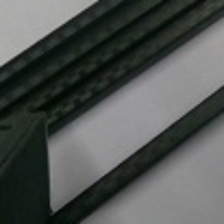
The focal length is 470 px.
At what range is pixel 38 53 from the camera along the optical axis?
119 millimetres

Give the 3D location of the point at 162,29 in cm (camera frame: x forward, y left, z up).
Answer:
(12.0, -1.3, 2.1)

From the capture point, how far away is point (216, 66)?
0.386 ft

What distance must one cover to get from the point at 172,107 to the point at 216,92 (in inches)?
0.44

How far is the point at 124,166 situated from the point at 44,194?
2.0 cm

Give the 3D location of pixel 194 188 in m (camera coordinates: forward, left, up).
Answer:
(0.106, -0.019, -0.017)

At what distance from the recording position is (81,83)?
0.12 metres

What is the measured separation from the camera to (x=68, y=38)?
0.12 meters

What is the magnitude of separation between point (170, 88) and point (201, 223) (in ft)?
0.11

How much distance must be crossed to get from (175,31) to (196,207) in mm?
44

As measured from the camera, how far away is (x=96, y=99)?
115 mm

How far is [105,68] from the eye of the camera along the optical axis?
0.384ft

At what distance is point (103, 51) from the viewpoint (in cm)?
11.9

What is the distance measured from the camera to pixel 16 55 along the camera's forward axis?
0.12 meters

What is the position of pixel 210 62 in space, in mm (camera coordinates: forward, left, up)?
(118, -25, 13)

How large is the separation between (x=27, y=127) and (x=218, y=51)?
57mm

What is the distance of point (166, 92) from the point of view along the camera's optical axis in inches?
4.57
